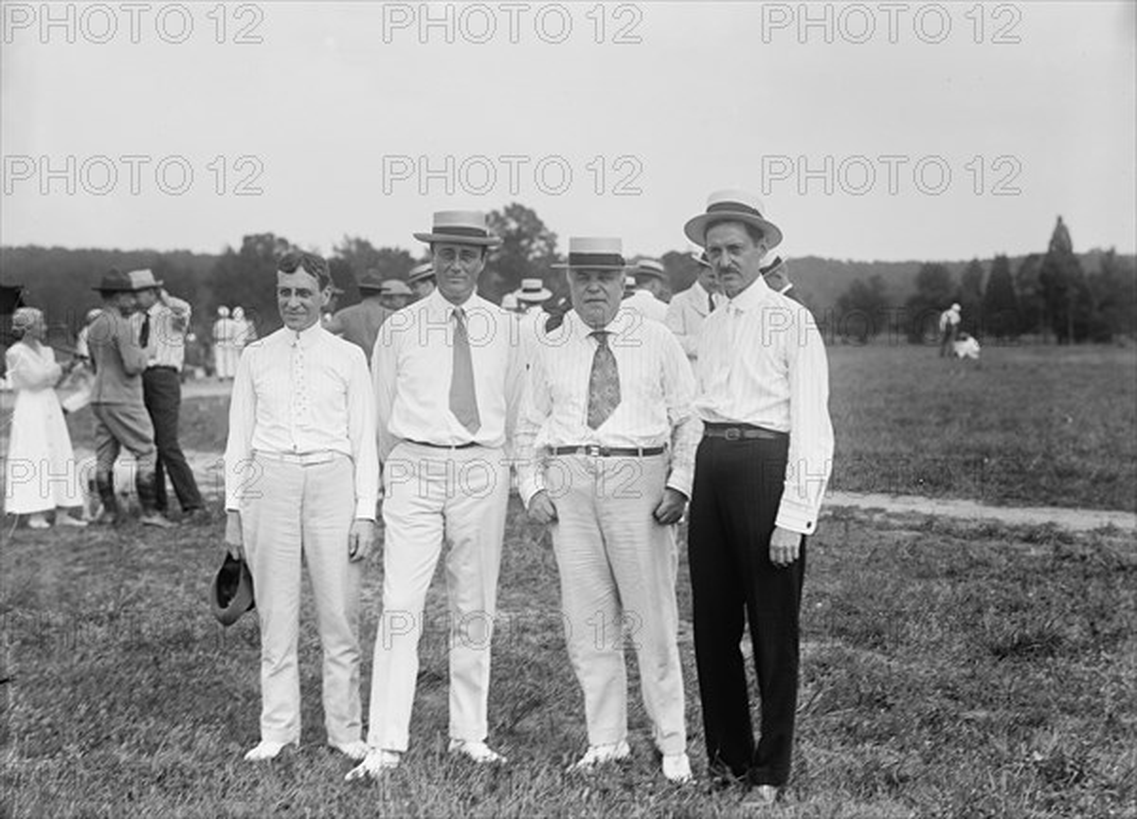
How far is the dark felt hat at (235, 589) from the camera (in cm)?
477.3
